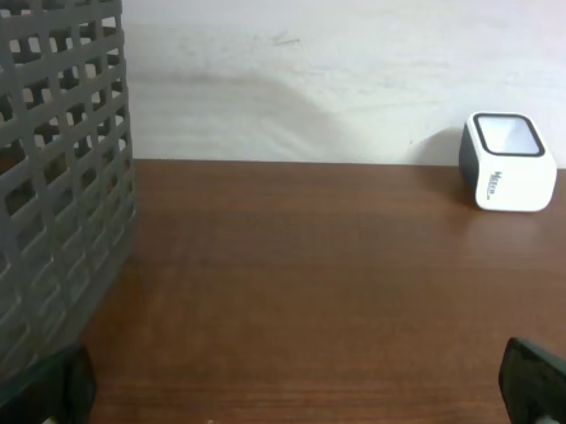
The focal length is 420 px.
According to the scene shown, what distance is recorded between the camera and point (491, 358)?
30.6 cm

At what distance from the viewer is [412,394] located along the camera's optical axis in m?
0.28

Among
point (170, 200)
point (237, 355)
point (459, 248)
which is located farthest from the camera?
point (170, 200)

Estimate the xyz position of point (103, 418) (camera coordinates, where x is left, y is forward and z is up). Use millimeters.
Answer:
(114, 267, -132)

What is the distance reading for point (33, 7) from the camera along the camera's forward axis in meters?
0.23

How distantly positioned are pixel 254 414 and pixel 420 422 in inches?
4.25

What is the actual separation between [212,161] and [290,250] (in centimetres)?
25.8

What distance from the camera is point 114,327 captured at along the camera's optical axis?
336 millimetres

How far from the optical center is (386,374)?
0.29m

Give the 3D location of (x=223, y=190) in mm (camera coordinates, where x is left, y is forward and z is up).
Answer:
(77, 547, 28)

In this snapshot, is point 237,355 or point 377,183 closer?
point 237,355

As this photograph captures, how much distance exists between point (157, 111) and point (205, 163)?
0.11m

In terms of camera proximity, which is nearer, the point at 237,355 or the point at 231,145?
the point at 237,355

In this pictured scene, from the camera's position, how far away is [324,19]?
1.782 feet

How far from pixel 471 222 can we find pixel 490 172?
0.205 ft

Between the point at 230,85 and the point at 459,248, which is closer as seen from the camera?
the point at 459,248

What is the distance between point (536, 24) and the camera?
1.697 ft

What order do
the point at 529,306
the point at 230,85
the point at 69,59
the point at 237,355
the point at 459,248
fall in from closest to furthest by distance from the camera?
the point at 69,59
the point at 237,355
the point at 529,306
the point at 459,248
the point at 230,85

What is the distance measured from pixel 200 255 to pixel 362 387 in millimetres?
210

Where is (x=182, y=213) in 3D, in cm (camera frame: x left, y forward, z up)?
(11.8, 49.7, -0.2)

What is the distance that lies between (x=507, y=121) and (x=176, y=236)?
1.446 feet

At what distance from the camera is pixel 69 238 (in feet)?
0.96

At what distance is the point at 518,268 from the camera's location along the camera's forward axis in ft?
1.32
